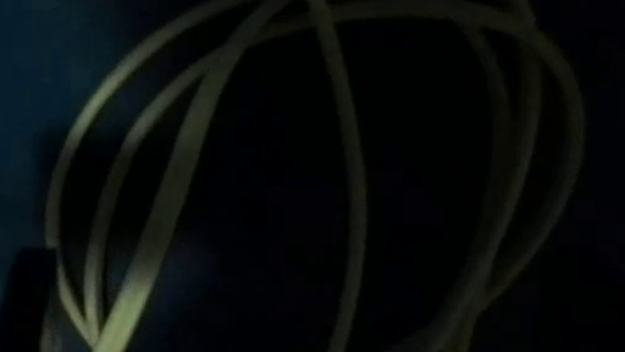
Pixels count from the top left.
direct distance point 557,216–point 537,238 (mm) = 7
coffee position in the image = Not in the image.
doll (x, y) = No doll visible.
